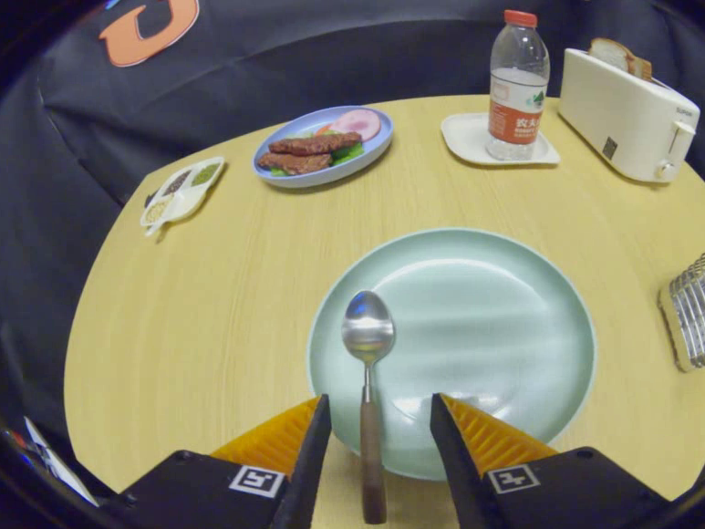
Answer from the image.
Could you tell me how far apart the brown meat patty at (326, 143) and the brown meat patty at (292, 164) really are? around 0.055 m
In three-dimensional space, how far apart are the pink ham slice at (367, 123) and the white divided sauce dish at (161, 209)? around 0.377 m
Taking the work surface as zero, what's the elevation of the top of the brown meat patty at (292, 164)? around 0.033 m
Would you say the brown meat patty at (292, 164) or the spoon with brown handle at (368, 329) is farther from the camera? the brown meat patty
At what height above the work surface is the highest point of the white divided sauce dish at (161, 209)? around 0.018 m
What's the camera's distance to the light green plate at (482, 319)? around 0.216 m
